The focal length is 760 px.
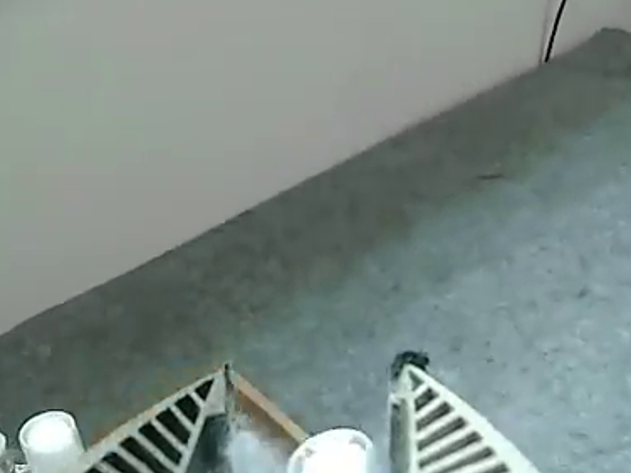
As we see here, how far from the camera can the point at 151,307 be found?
1.614ft

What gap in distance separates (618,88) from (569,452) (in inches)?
14.75

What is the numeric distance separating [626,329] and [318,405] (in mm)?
177

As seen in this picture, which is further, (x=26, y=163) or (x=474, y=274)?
(x=474, y=274)

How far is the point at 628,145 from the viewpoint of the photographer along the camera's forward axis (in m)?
0.582

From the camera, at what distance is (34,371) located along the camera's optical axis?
0.456 metres

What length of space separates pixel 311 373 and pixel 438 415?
32.5cm

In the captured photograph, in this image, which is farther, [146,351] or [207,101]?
[207,101]

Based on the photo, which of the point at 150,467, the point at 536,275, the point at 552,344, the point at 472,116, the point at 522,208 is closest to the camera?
the point at 150,467

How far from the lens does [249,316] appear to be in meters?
0.477

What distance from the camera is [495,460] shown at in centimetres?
10.1

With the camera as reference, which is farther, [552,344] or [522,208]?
[522,208]

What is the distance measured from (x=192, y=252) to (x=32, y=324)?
0.120m

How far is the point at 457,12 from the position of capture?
0.613 meters

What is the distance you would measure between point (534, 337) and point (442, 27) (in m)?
0.279

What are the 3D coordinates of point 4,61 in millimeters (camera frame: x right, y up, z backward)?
(-173, 98, -415)

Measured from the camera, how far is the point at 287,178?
58.1 centimetres

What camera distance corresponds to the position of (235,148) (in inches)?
21.21

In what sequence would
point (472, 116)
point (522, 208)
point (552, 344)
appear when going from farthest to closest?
point (472, 116) → point (522, 208) → point (552, 344)

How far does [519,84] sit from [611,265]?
0.245m

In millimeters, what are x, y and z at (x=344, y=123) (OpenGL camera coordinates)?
(22, 87, -592)

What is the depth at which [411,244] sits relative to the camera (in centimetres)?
51.7

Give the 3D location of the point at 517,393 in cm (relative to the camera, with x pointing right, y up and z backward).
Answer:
(10.6, -8.3, -40.8)
